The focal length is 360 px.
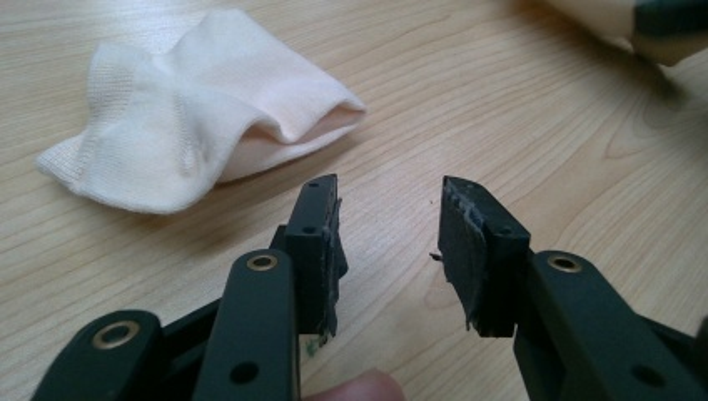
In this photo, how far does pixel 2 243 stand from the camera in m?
0.112

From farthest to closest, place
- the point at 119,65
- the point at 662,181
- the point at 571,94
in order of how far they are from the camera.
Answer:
the point at 571,94 > the point at 662,181 > the point at 119,65

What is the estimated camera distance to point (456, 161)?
0.160 meters

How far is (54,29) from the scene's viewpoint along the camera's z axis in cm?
17.1

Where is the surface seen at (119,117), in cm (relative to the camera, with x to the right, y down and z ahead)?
(-8.2, -2.9, 12.5)

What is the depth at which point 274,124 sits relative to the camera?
0.403 feet

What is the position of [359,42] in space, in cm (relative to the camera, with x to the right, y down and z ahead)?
(0.3, -8.8, 20.1)

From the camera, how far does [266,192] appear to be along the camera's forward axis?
13.7cm

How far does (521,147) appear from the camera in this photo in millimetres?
171

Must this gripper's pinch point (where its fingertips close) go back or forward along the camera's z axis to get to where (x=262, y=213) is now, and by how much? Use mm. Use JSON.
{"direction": "forward", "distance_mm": 18}

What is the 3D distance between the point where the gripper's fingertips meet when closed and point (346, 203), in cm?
2.9

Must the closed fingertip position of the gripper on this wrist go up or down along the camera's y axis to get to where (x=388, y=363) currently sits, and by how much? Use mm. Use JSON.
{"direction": "down", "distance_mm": 41}

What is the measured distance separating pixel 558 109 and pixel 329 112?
131 mm

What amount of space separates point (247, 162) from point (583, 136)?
6.51 inches

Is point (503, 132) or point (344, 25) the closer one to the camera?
point (503, 132)

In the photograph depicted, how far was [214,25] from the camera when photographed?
0.157 metres

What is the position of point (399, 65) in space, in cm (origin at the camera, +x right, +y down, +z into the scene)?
(2.5, -7.2, 19.4)

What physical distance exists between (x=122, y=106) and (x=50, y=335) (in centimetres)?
7.6

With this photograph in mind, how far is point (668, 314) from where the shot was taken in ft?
0.430

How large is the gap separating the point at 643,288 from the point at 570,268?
0.326 ft

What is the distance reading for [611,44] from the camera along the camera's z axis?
245 millimetres

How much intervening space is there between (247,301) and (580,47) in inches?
10.56

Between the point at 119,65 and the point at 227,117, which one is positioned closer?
the point at 227,117

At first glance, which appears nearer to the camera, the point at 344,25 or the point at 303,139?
the point at 303,139

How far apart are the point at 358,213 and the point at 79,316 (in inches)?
3.63

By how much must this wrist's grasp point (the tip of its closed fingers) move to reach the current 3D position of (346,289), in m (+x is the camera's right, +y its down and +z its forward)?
(-0.012, 0.022, 0.006)

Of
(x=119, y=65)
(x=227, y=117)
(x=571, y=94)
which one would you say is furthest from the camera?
(x=571, y=94)
